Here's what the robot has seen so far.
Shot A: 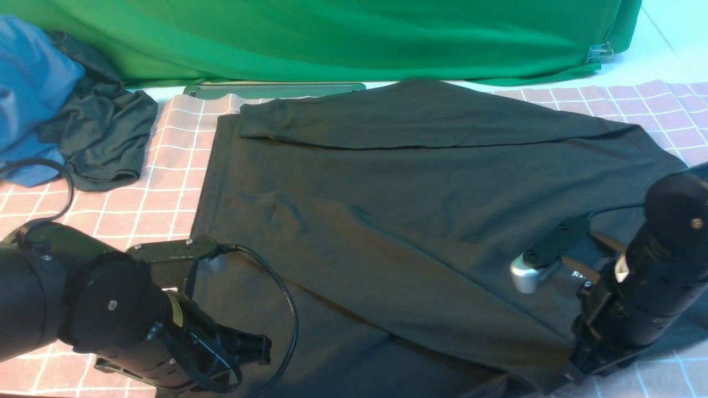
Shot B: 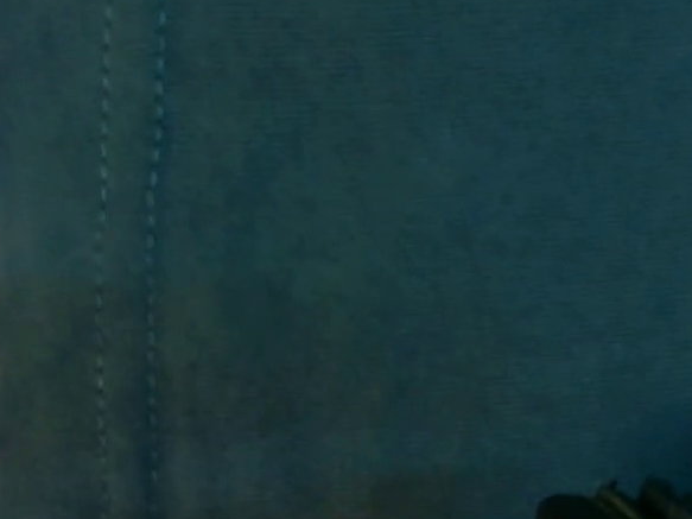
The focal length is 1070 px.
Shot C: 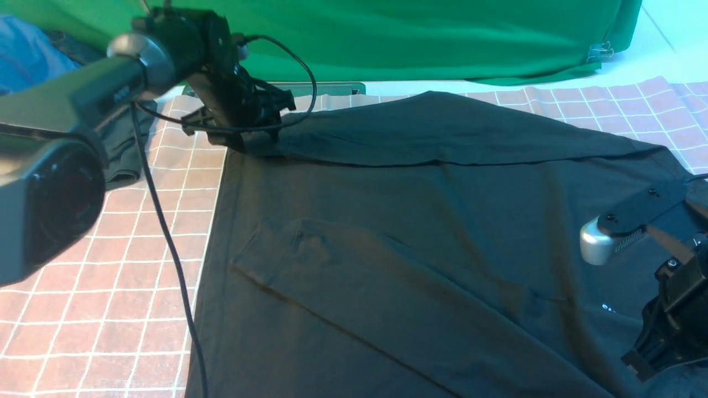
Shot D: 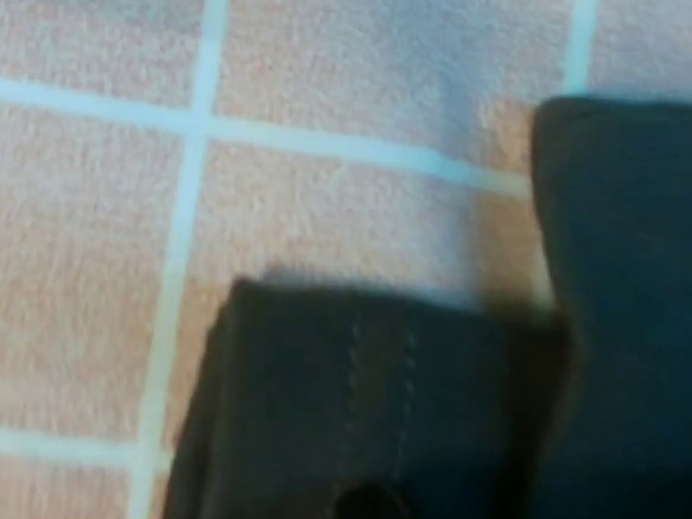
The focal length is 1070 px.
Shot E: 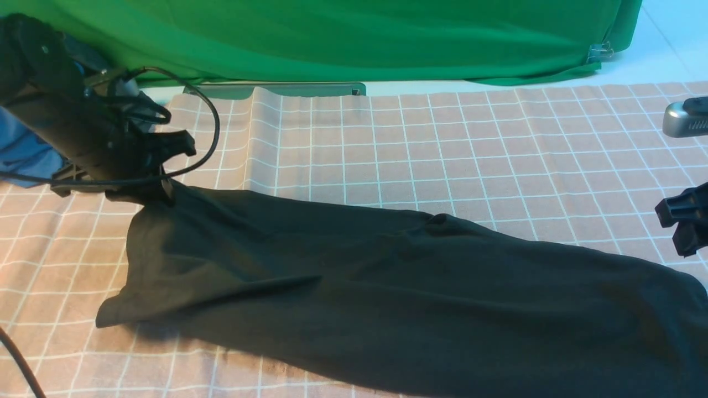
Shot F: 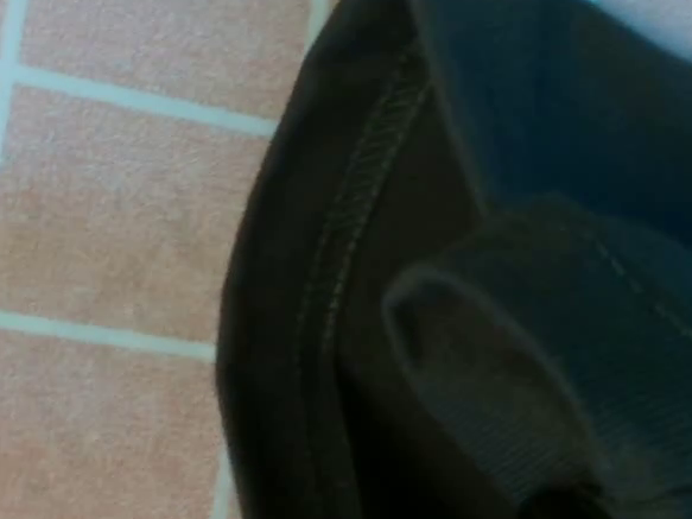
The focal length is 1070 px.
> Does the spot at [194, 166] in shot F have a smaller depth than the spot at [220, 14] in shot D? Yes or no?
no
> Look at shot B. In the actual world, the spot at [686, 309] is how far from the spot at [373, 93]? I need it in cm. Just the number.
4.9
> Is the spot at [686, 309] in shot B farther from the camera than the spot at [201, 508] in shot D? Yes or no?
yes
